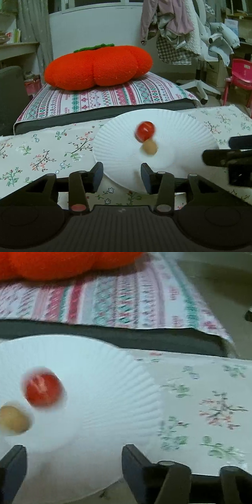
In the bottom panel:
> is pixel 96,311 behind pixel 221,252 depth-wise
Yes or no?
No
> How far is pixel 226,308 from me, looking through this camera?
~1373 millimeters
> Distance from camera: which is greater, pixel 75,373 or pixel 247,343?
Pixel 247,343
